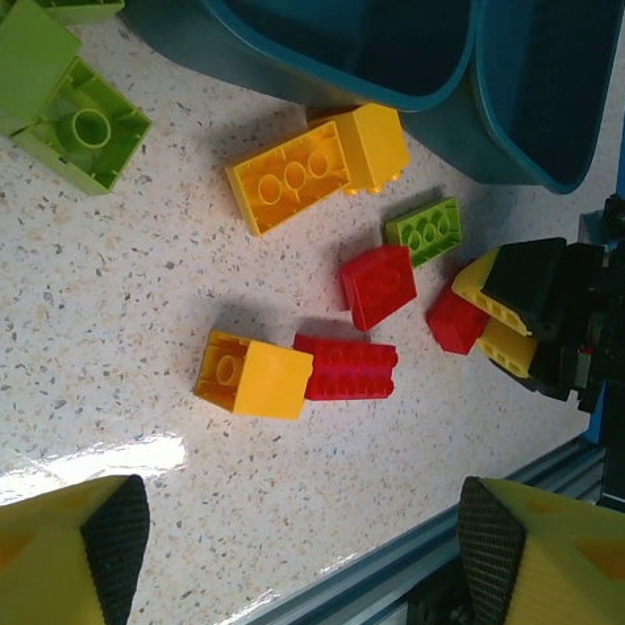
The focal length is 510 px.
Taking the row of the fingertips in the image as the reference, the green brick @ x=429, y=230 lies above it.
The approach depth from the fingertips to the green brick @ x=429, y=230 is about 24.7 centimeters.
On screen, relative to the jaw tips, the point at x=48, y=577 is lower.
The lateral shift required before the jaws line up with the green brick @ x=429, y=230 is 7.9 centimeters to the right.
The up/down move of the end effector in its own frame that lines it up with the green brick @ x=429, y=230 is 2.7 centimeters down.
